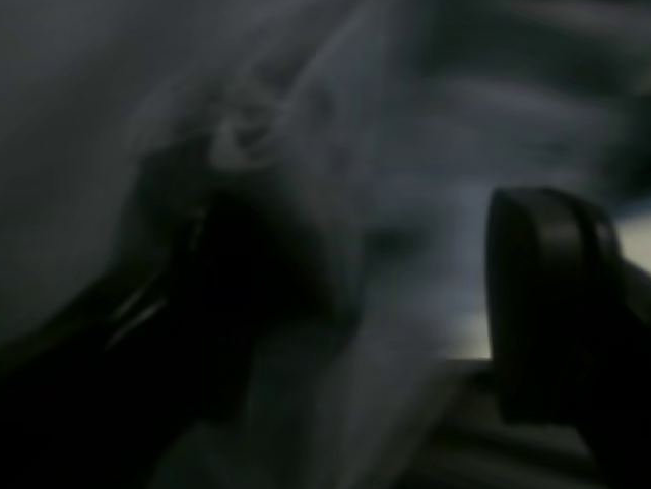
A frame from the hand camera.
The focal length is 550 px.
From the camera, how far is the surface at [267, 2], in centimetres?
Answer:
18.0cm
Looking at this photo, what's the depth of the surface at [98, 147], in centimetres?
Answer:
16.3cm
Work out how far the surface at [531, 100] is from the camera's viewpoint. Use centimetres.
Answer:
21.2cm
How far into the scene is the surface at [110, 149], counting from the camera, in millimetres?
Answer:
163mm
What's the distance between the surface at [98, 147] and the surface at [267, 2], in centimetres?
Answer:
6.9cm
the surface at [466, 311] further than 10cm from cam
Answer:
yes
